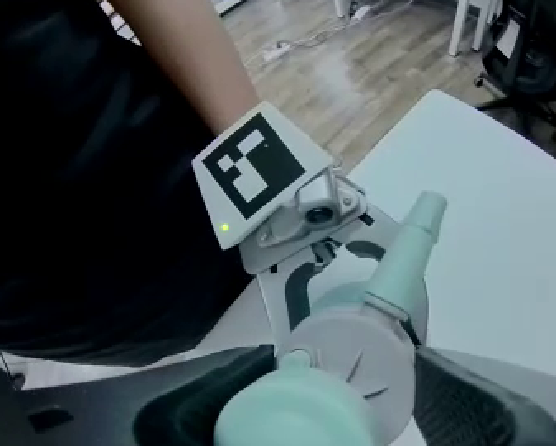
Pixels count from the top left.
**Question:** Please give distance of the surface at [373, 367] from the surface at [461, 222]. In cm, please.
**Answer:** 34.0

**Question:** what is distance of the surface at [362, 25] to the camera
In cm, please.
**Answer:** 178.1

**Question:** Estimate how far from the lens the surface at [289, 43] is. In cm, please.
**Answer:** 197.5

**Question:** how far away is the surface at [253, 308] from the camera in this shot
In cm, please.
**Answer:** 39.4

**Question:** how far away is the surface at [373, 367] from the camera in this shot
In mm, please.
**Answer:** 97

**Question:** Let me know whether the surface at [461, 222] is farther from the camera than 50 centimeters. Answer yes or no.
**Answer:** No

